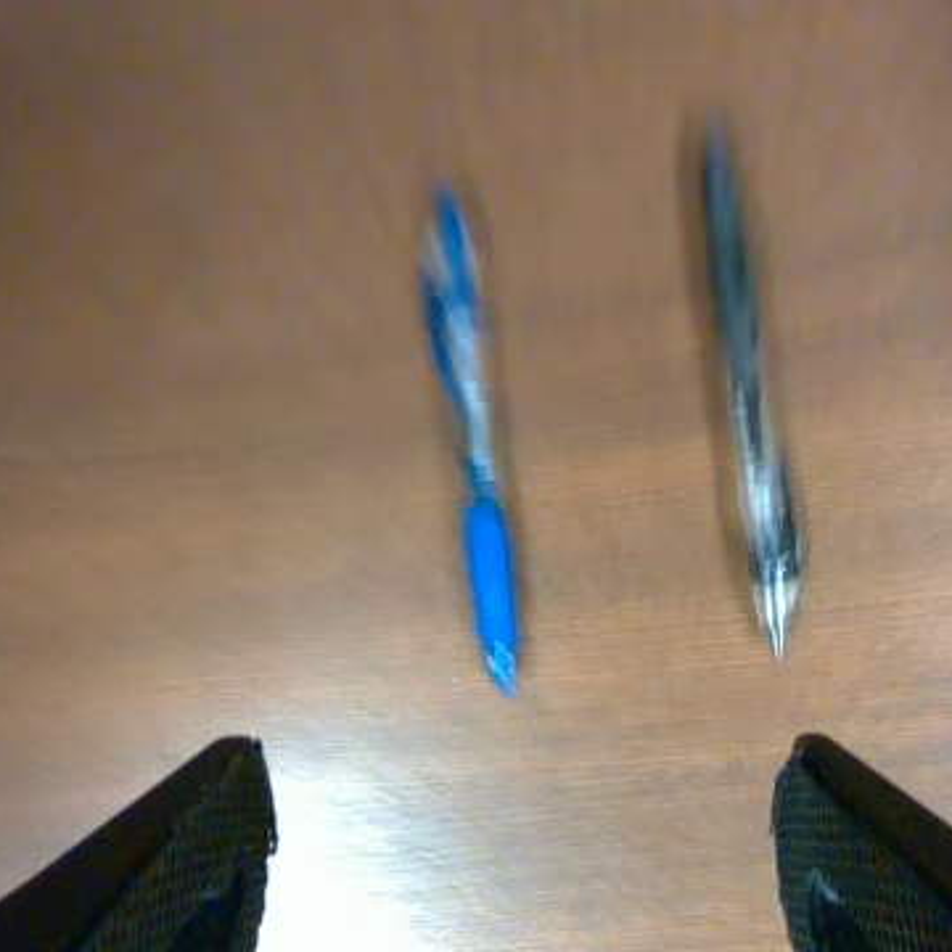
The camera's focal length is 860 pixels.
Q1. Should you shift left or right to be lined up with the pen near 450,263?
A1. left

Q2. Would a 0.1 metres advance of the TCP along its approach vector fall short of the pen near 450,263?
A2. Yes.

